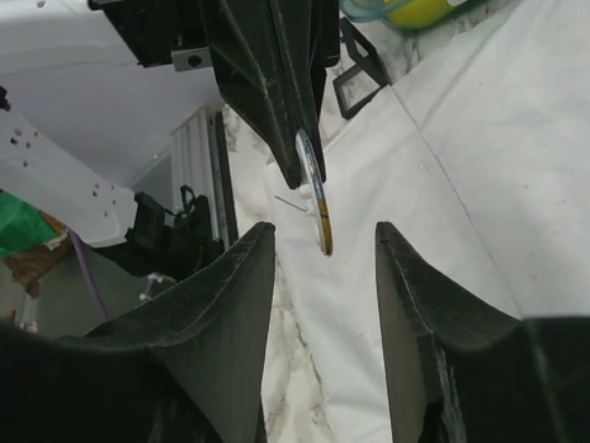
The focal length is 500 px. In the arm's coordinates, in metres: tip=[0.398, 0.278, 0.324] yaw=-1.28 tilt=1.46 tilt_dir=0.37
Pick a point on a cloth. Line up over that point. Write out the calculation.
Cloth: at (560, 160)
Spot straight below the gripper: (577, 374)
Gap right in the image: about 0.027 m (measured in the arm's xy plane; from this camera angle, the point appears left of the landing spot)
Gap up in the image: about 0.171 m
Image right, in the arm's axes = (cos(yaw), sin(yaw)) = (cos(-1.28), sin(-1.28)) = (0.287, -0.958)
Image up, in the arm's axes = (-sin(yaw), cos(yaw)) = (0.958, 0.287)
Move = gap right * image right + gap up * image up = 0.027 * (0.287, -0.958) + 0.171 * (0.958, 0.287) = (0.172, 0.023) m
New position = tip + move = (0.398, 0.278) + (0.172, 0.023) = (0.570, 0.301) m
Distance to move = sqrt(0.172^2 + 0.023^2) = 0.174 m
Lined up before the move (within 0.02 m)? 0.174 >= 0.02, so no
